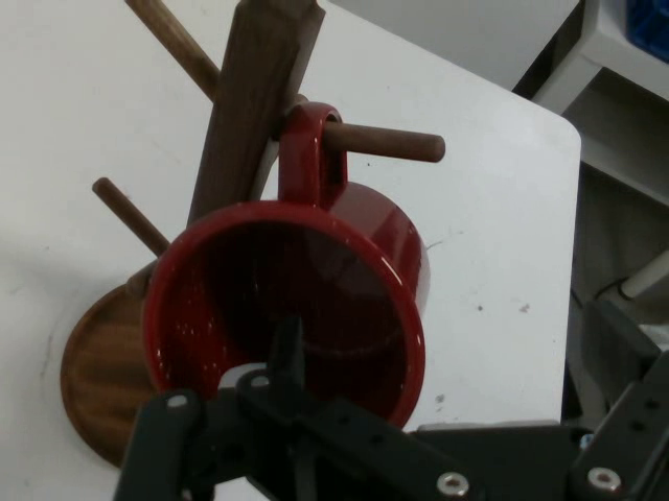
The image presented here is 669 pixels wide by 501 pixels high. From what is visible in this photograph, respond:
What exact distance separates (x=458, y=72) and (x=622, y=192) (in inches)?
40.20

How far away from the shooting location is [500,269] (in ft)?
1.920

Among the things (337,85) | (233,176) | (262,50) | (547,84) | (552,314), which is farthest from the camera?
(547,84)

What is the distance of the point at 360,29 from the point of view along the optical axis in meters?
0.695

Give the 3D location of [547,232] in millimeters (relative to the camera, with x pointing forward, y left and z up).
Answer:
(631, -211, 18)

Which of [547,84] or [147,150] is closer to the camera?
[147,150]

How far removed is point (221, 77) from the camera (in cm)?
22.8

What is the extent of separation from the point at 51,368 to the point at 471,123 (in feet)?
1.554

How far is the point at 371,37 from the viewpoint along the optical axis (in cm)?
69.5

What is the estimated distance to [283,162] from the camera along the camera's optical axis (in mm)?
224

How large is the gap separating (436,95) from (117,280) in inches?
15.60

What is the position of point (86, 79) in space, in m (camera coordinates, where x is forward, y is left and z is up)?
(0.534, 0.208, 0.143)

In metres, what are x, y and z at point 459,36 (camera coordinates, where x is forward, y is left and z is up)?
(1.096, -0.214, 0.369)

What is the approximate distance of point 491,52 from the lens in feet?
3.670

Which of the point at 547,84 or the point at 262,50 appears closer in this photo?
the point at 262,50

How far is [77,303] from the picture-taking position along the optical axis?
43.7 centimetres

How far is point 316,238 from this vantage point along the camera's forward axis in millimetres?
268

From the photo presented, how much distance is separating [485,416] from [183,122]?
35.0 cm

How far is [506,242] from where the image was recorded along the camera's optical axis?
1.987ft

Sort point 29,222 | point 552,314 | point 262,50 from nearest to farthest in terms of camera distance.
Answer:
point 262,50
point 29,222
point 552,314

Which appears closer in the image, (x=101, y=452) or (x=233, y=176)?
(x=233, y=176)

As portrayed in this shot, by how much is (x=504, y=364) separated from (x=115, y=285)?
0.316m

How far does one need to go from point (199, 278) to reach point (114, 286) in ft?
0.770
